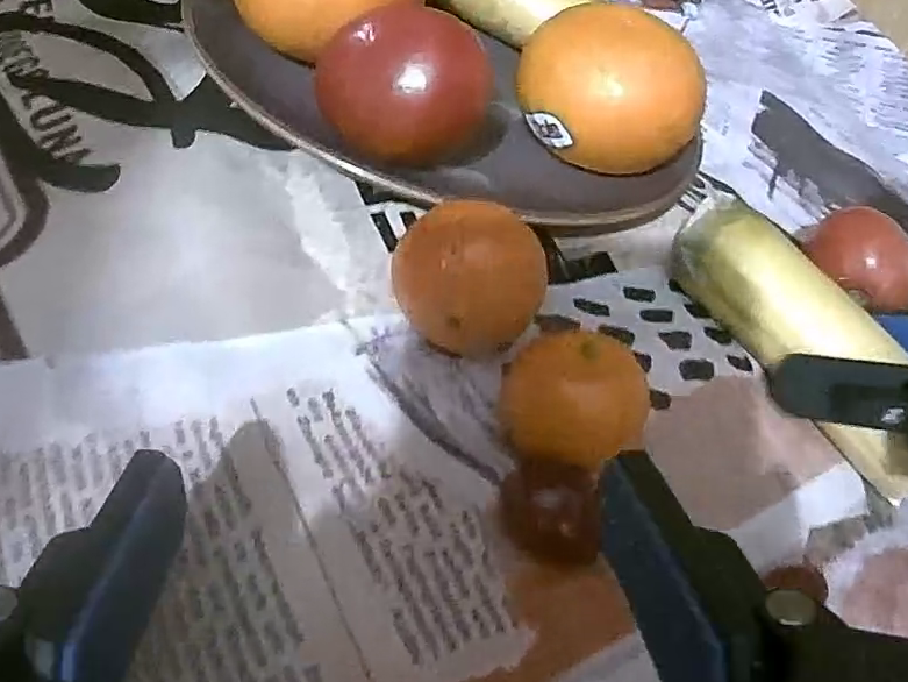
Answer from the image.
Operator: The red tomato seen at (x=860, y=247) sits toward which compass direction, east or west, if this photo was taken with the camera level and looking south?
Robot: West
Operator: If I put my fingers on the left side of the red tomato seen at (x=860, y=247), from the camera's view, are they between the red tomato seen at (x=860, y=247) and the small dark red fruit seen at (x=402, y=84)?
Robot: Yes
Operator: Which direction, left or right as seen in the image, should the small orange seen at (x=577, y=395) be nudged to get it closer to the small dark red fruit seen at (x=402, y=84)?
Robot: Left
